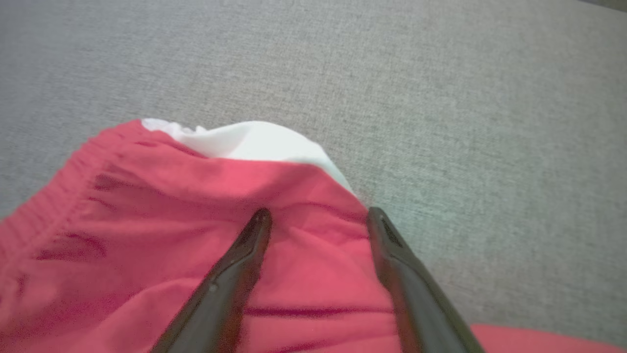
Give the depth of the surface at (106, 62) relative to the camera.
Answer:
It's roughly 14.3 cm from the lens.
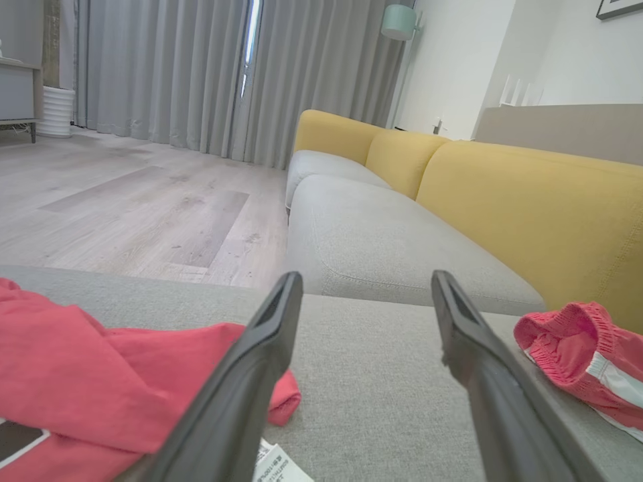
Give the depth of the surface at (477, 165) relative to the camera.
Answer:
It's roughly 117.4 cm from the lens.
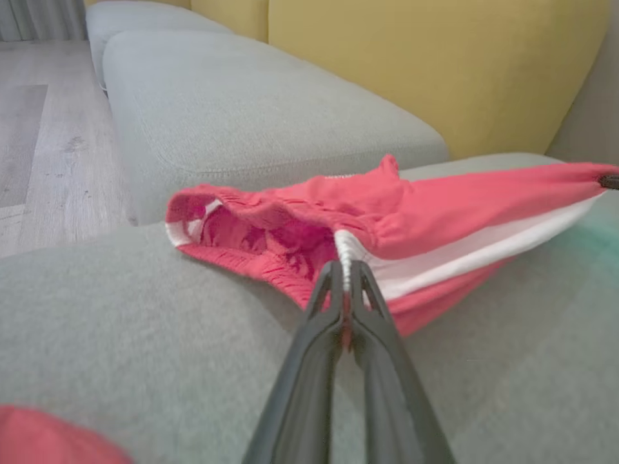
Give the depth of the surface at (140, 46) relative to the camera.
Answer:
It's roughly 88.1 cm from the lens.
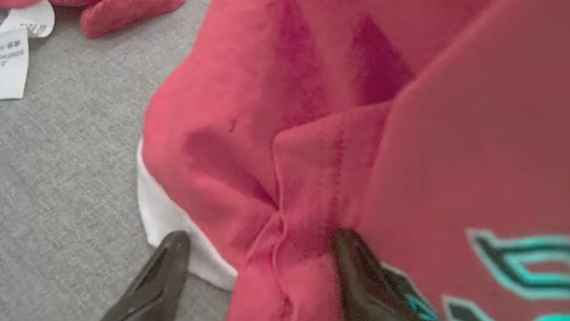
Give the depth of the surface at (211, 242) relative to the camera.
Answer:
It's roughly 9.3 cm from the lens.
